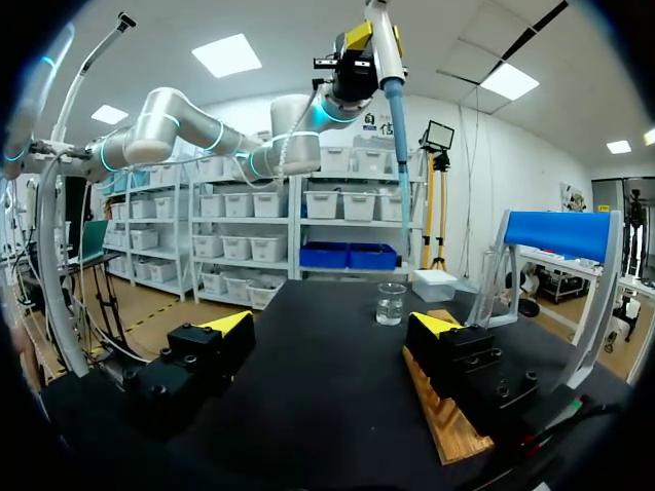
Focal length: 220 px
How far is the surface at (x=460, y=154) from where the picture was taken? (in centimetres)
218.0 centimetres

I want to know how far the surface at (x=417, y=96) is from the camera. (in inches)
83.7 inches

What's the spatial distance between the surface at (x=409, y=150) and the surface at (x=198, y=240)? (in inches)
100.2 inches

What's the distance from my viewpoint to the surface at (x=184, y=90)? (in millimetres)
1824 millimetres

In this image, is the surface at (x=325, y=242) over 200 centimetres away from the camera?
yes

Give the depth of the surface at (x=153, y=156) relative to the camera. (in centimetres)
34.8 centimetres

